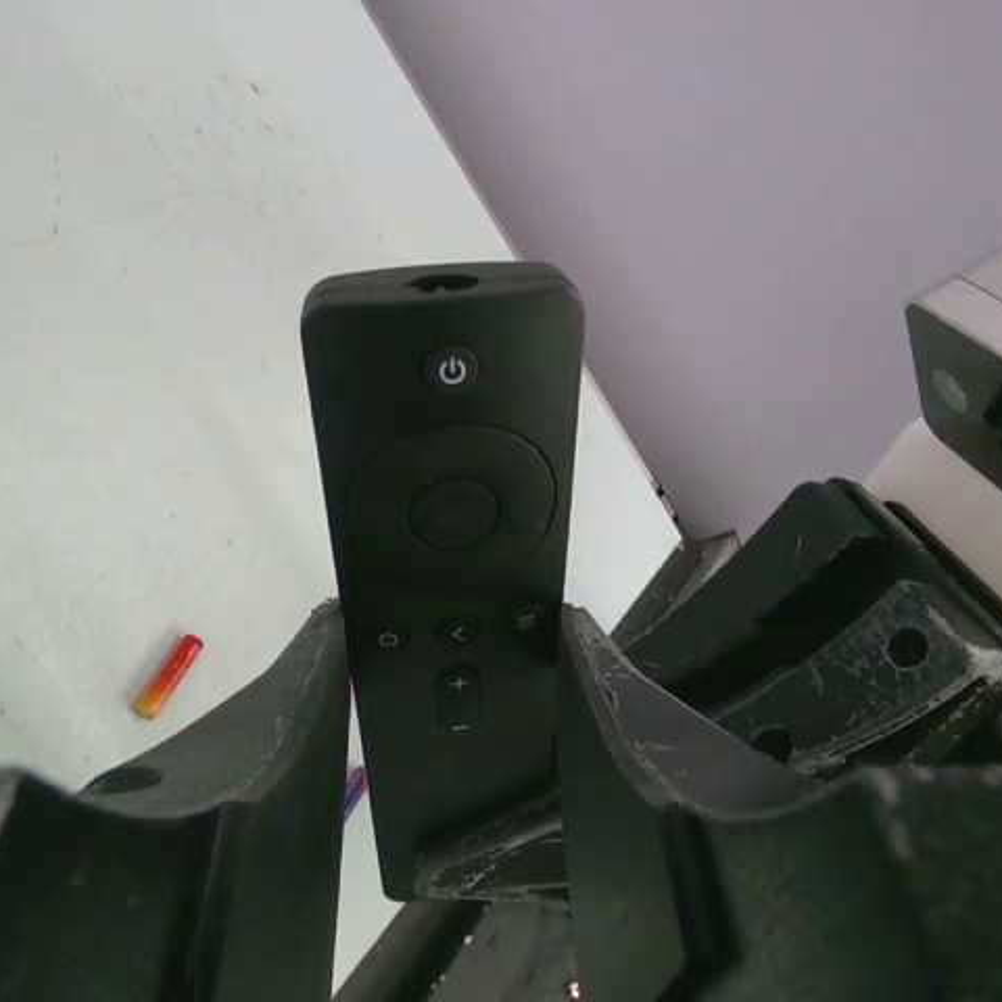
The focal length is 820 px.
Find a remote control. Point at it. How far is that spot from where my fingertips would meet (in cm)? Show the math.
Where the fingertips would meet: at (458, 604), depth ≈ 14.9 cm
Remote control: at (445, 370), depth ≈ 11.7 cm
Forward = object depth - fingertip depth = 11.7 - 14.9 = -3.2 cm
Right of the fingertips ≈ -0.1 cm
Down from the fingertips ≈ -3.7 cm
Straight-line distance = sqrt(forward^2 + right^2 + down^2) = sqrt((-3.2)^2 + (-0.1)^2 + (-3.7)^2) = 4.9 cm
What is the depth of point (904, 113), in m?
0.56
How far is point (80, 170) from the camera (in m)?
0.44
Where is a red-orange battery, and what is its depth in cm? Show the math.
Pixel: (172, 673)
Opposite edges: (142, 715), (198, 637)
Span in pixels = sqrt((198 - 142)^2 + (715 - 637)^2) = 96 px
True span ≈ 4.3 cm
Distance = focal length * true span / span in pixels = 820 * 4.3 / 96 = 36.7 cm
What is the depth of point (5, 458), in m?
0.37
